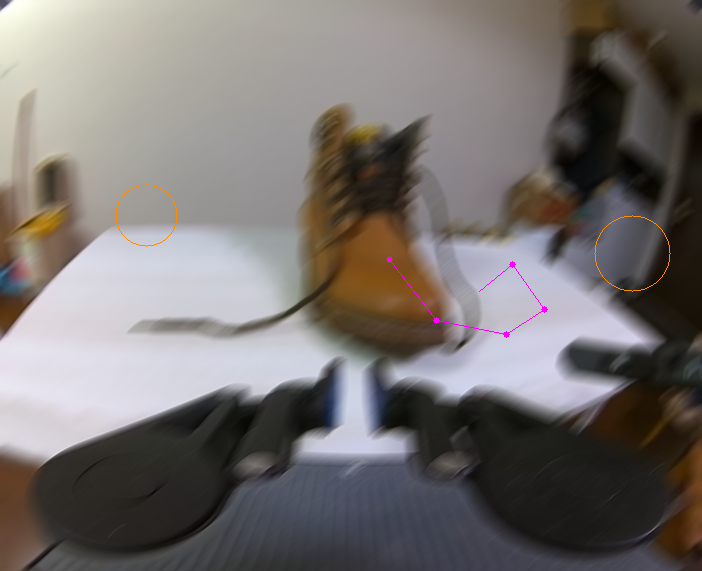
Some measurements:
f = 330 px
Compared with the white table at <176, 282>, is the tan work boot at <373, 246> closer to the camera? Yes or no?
Yes
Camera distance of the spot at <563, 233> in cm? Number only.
192.3
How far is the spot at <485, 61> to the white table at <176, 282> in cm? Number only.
199.7
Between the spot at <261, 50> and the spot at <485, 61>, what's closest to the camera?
spot at <261, 50>
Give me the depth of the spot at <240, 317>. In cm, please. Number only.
28.1
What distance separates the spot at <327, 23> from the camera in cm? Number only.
118.6
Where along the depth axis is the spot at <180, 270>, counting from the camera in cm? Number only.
33.3
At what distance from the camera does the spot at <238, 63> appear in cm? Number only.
118.8
